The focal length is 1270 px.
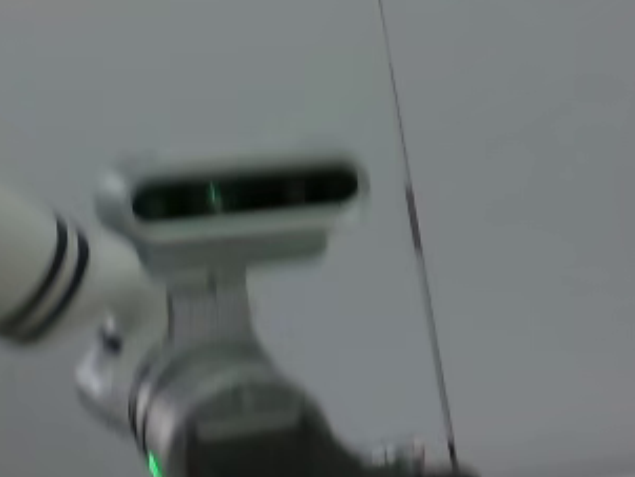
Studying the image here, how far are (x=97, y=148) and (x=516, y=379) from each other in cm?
30.5

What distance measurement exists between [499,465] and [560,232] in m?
0.155

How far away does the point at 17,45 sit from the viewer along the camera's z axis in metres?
0.794

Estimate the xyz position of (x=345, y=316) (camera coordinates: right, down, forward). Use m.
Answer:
(0.018, 0.050, 0.818)

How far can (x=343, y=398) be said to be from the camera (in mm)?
824

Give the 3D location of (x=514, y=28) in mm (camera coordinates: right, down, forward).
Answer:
(125, -134, 802)

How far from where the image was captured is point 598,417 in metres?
0.829

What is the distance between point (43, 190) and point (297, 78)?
175 millimetres

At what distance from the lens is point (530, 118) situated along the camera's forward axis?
808mm

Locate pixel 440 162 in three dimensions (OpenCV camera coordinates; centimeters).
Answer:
(7.9, -4.8, 80.9)

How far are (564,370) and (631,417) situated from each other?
0.052 metres

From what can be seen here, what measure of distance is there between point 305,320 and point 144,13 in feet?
0.723

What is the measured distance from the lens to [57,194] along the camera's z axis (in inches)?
31.62

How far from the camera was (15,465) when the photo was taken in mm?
816

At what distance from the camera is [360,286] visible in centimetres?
81.6

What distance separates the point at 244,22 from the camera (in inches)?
31.37

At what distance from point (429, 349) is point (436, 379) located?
0.064 feet

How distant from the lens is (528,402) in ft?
2.714
